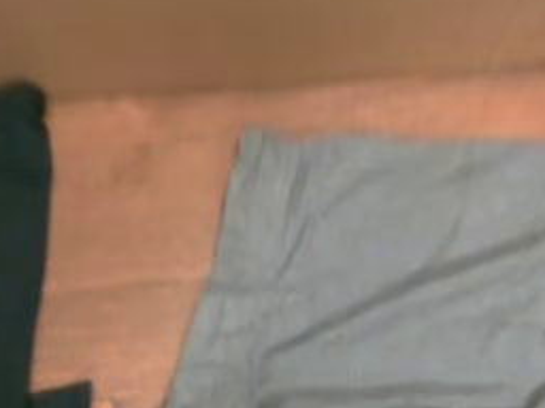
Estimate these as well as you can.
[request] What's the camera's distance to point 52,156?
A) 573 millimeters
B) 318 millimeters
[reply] A) 573 millimeters
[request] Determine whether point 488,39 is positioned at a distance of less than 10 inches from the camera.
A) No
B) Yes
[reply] A) No
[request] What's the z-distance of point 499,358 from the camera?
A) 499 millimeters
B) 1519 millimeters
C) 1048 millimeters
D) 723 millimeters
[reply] A) 499 millimeters
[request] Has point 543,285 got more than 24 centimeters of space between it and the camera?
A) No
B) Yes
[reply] B) Yes
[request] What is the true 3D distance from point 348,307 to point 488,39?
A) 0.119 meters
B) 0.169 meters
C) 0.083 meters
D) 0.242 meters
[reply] D) 0.242 meters
